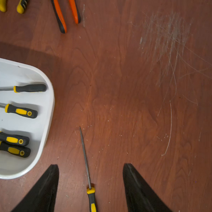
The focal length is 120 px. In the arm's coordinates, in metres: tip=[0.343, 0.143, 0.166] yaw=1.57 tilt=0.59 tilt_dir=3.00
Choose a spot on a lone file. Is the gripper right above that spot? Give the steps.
Lone file: at (86, 161)
Spot straight below the gripper: (86, 139)
Error right in the image: about 0.001 m
Error up in the image: about -0.040 m
Image right, in the arm's axes = (cos(yaw), sin(yaw)) = (cos(1.57), sin(1.57)) = (0.001, 1.000)
Image up, in the arm's axes = (-sin(yaw), cos(yaw)) = (-1.000, 0.001)
Move = error right * image right + error up * image up = 0.001 * (0.001, 1.000) + (-0.040) * (-1.000, 0.001) = (0.040, 0.001) m
Target = tip + move = (0.343, 0.143) + (0.040, 0.001) = (0.383, 0.144) m
Length of the move = sqrt(0.040^2 + 0.001^2) = 0.040 m
Lined up (within 0.02 m)? 0.040 >= 0.02, so no
